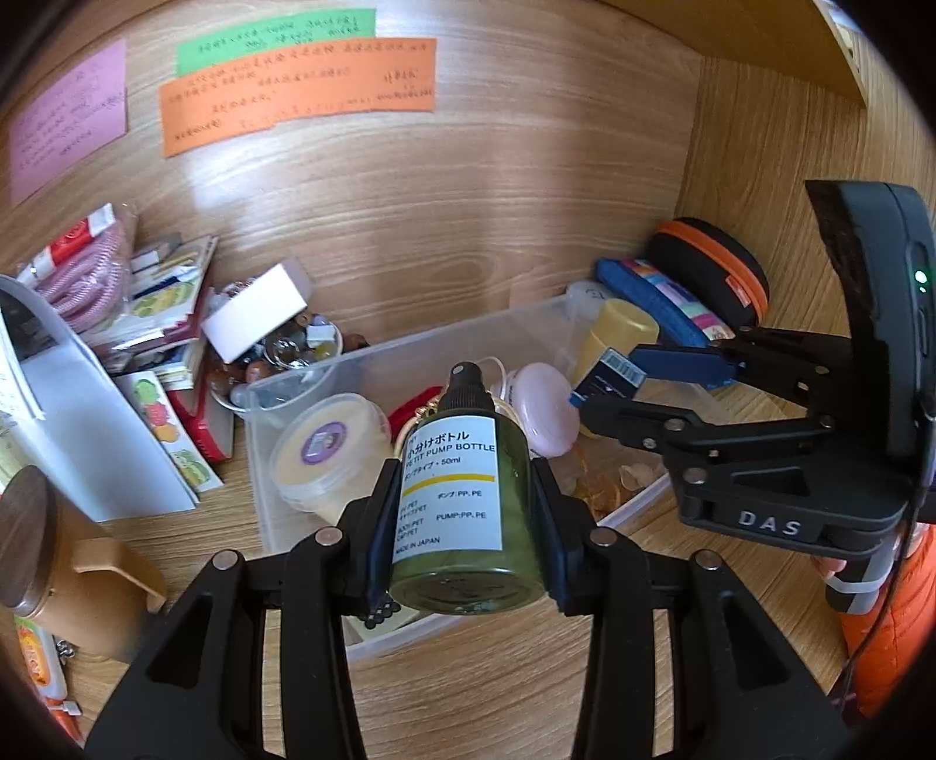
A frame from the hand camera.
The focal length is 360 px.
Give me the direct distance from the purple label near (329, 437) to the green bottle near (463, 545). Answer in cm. about 11.3 cm
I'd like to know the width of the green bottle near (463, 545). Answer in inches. about 1.4 in
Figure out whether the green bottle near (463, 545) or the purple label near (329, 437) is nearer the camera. the green bottle
